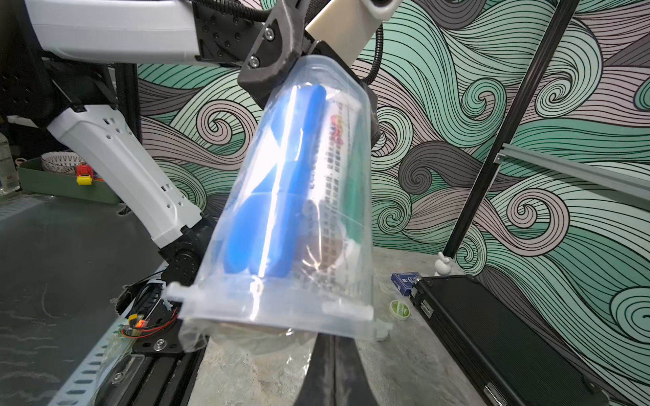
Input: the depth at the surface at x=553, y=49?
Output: It's about 61.7 centimetres away.
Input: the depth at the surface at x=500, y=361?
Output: It's about 41.4 centimetres away.
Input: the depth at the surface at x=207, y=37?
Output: It's about 24.2 centimetres away.
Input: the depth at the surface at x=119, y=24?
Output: It's about 24.5 centimetres away.
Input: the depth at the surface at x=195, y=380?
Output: It's about 32.7 centimetres away.
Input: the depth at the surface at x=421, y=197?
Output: It's about 78.9 centimetres away.
